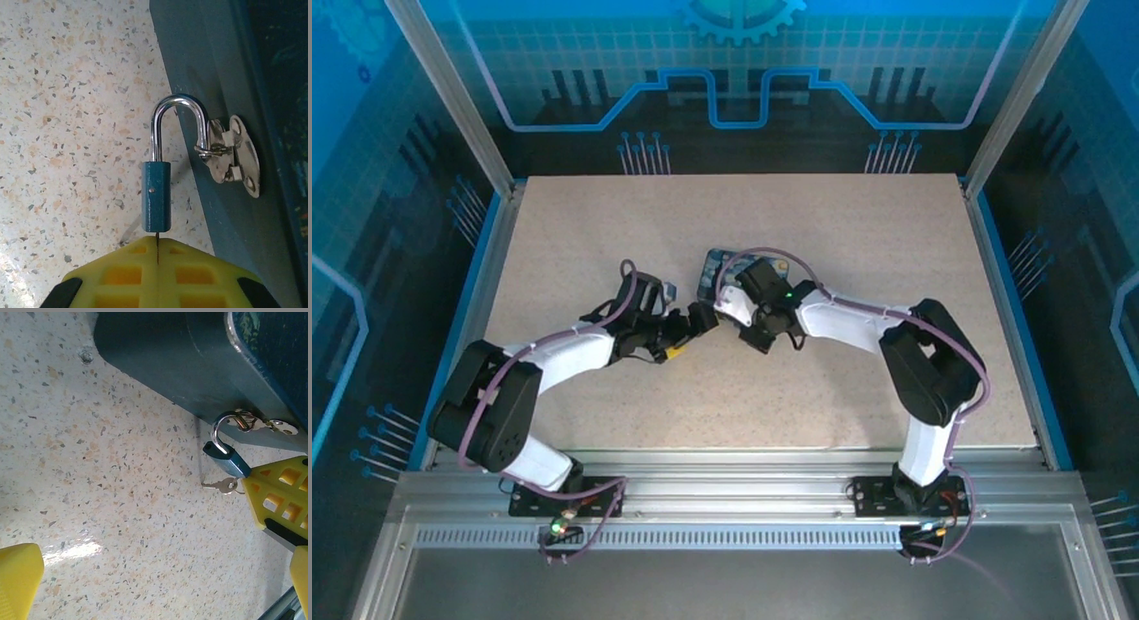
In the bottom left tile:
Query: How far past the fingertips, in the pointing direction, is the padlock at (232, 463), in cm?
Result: 6.7 centimetres.
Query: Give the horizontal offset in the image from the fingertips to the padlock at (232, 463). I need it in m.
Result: Right: 0.039 metres.
